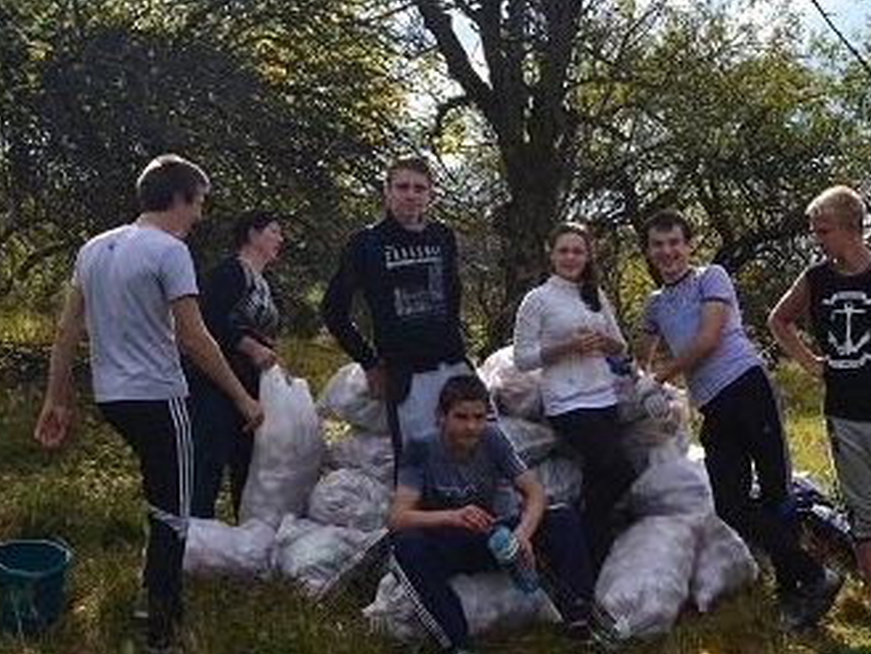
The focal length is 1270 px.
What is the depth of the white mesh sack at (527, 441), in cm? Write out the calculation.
Opposite edges: (500, 416), (535, 466)
Real size ≈ 28.9 cm
Size in pixels = √((535 - 500)² + (466 - 416)²) = 61 px
Depth = focal length · real size / size in pixels = 1270 · 28.9 / 61 = 601.7 cm
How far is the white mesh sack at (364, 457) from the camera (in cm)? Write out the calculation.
Opposite edges: (327, 456), (393, 456)
Real size ≈ 32.8 cm
Size in pixels = 393 - 327 = 66 px
Depth = focal length · real size / size in pixels = 1270 · 32.8 / 66 = 631.2 cm
